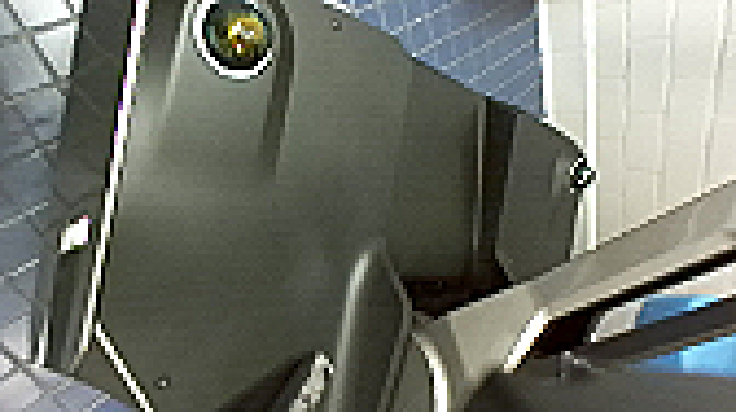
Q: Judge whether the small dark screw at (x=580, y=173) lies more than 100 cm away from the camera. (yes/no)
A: no
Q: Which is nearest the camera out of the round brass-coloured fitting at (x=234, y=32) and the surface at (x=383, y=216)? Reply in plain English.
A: The round brass-coloured fitting at (x=234, y=32) is closer.
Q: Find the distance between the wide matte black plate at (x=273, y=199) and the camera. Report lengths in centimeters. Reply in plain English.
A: Maybe 29 cm.
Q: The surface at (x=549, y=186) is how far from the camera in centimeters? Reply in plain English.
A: It's about 55 cm away.
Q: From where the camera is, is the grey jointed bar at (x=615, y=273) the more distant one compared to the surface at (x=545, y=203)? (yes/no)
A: no
